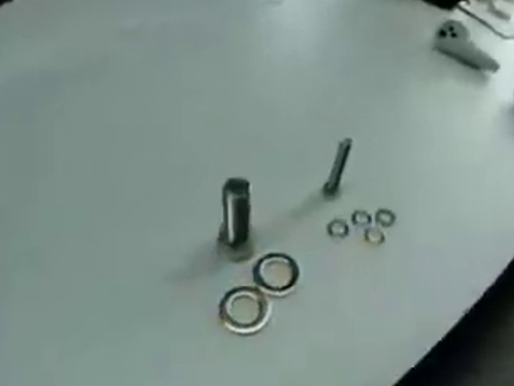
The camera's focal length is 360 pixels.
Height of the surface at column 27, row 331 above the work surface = 0 inches
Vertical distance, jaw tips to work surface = 4 inches
